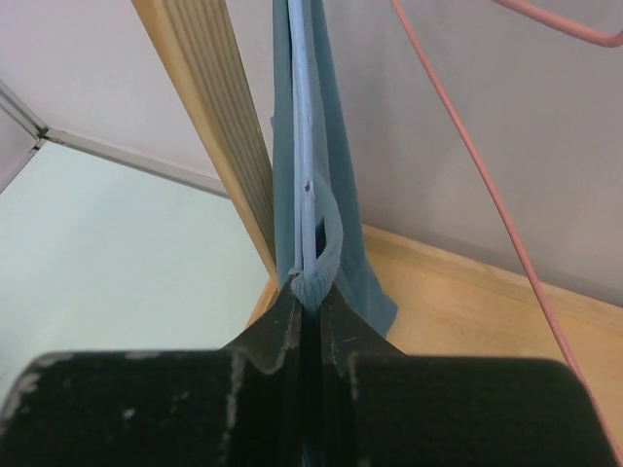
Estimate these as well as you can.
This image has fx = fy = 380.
Input: Assess if the spot at pixel column 132, row 51 is at a larger distance from the camera than the spot at pixel column 157, row 264. Return a boolean.
Output: false
Input: Give me the range from the camera to the spot at pixel column 80, row 143. Measure in centimeters.
Output: 75.4 cm
Input: What depth does the camera see the spot at pixel column 388, row 75 at (centimeters)?
Output: 34.6 cm
Input: Distance to the spot at pixel column 78, row 342 exceeds distance to the spot at pixel column 561, row 79 by how much (centimeters)?
Output: 27.2 cm
Input: Please report the distance between the lens and the spot at pixel column 143, row 82. Measure in centimeters.
Output: 52.0 cm
Input: Quick check: how far is the spot at pixel column 78, row 342 from the spot at pixel column 561, row 79 (centimeters)?
Output: 67.8 cm
